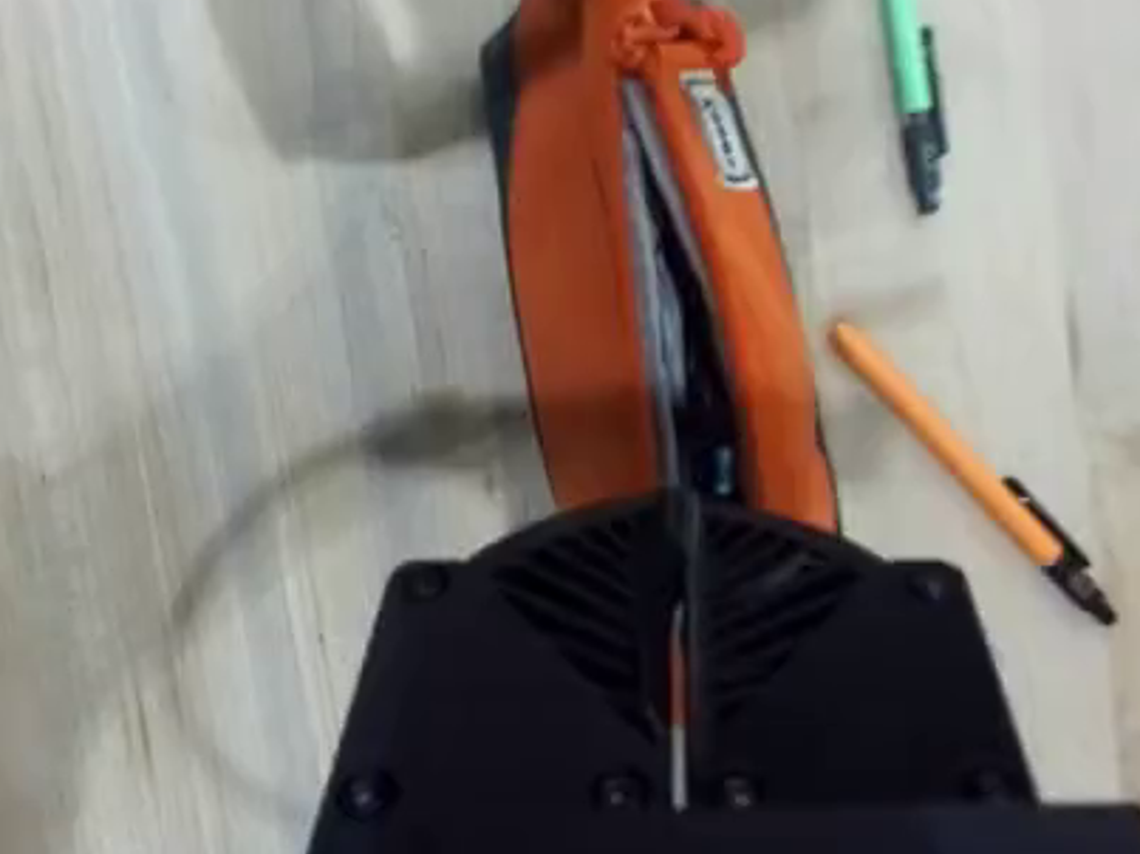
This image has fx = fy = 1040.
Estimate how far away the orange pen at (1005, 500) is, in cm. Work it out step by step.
True size ≈ 14.6 cm
Opposite edges: (840, 323), (1116, 619)
Apparent size = √((1116 − 840)² + (619 − 323)²) = 405 px
Distance from the camera = focal length × true size ÷ apparent size = 1040 × 14.6 ÷ 405 = 37.5 cm
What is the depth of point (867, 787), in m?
0.131
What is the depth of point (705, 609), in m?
0.166
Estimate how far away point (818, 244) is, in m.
0.356
